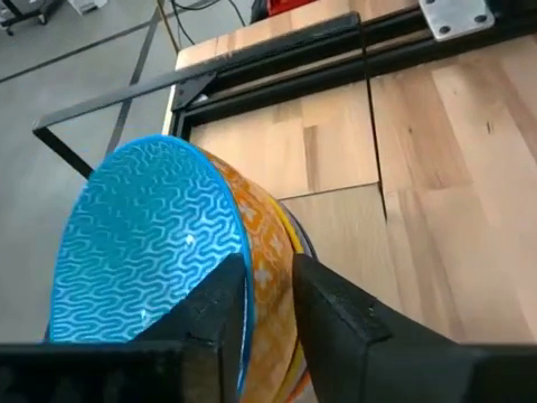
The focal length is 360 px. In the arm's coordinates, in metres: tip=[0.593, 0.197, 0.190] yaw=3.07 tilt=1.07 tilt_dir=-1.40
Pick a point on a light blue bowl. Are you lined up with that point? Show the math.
Light blue bowl: at (154, 230)
Spot straight below the gripper: (269, 268)
Gap right in the picture ≈ -0.063 m
Gap up in the picture ≈ 0.045 m
Picture right, in the arm's axes = (cos(yaw), sin(yaw)) = (cos(3.07), sin(3.07)) = (-0.997, 0.072)
Picture up, in the arm's axes = (-sin(yaw), cos(yaw)) = (-0.072, -0.997)
Move = gap right × picture right + gap up × picture up = -0.063 × (-0.997, 0.072) + 0.045 × (-0.072, -0.997) = (0.060, -0.049) m
Target = tip + move = (0.593, 0.197) + (0.060, -0.049) = (0.653, 0.148) m
Distance to move = √(0.060² + (-0.049)²) = 0.077 m
Lined up (within 0.02 m)? 0.077 ≥ 0.02, so no
